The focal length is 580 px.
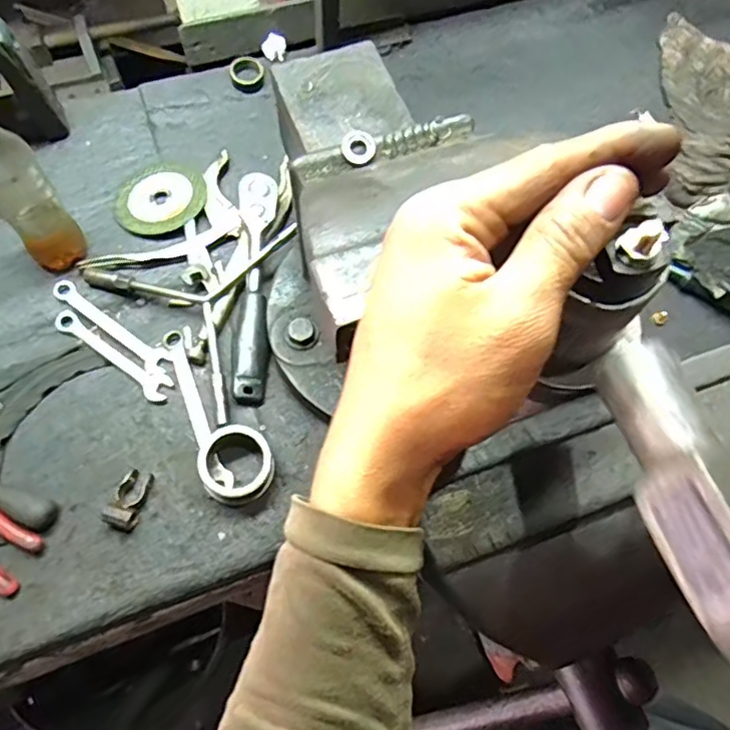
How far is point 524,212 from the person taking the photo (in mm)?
202

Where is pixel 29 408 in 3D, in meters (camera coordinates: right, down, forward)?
(-0.317, 0.041, 0.549)

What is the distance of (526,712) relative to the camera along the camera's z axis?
39.5 cm

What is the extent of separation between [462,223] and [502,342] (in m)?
0.044

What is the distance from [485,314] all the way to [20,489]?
49.2 cm

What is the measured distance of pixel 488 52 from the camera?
0.763 meters

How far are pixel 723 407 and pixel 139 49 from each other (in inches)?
43.07

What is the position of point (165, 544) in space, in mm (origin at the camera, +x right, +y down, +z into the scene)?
(-172, 155, 503)

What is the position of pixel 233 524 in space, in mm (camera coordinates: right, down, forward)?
(-116, 140, 513)

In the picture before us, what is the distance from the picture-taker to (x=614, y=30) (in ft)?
2.549

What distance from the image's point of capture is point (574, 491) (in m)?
0.259

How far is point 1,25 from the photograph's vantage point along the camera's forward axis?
1.802 ft

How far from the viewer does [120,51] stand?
1.018 meters

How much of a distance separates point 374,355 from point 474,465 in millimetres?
91

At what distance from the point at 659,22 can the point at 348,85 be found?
21.36 inches

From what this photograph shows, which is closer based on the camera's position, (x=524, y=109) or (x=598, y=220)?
(x=598, y=220)

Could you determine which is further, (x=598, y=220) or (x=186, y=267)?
(x=186, y=267)

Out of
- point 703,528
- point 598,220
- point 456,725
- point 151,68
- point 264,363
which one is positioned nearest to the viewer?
point 703,528

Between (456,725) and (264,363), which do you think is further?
(264,363)

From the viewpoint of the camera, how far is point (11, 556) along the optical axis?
0.503m

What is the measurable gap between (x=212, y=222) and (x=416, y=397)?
50.3cm

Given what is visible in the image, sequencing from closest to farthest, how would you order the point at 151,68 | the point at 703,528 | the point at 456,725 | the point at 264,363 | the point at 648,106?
the point at 703,528 < the point at 456,725 < the point at 264,363 < the point at 648,106 < the point at 151,68

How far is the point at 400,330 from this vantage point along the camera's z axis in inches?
7.52
